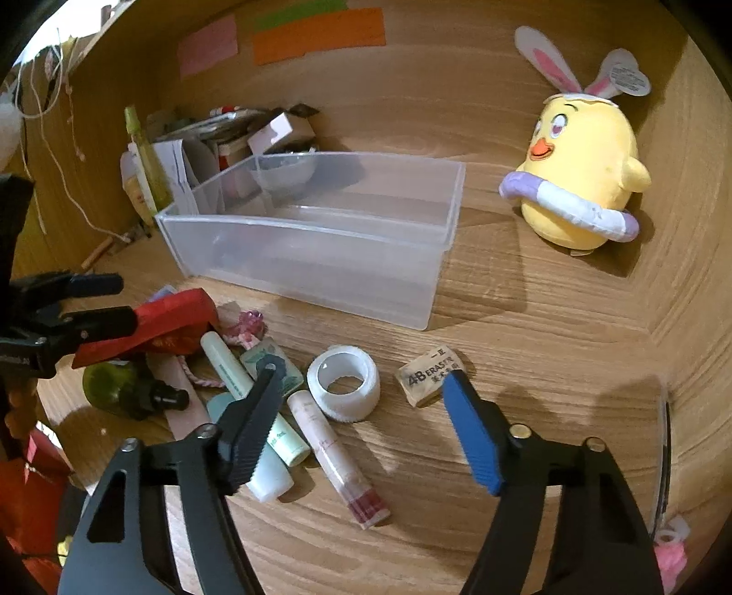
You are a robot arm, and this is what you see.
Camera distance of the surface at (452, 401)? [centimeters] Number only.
10.0
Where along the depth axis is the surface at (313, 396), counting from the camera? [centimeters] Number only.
15.1
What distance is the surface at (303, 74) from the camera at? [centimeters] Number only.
30.9
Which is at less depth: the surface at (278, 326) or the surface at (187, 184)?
surface at (278, 326)
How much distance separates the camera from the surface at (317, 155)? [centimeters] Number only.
28.2
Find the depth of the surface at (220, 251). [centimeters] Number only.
21.3
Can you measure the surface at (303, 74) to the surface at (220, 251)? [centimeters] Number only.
31.1
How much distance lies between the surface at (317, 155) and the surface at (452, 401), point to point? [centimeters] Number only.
28.5
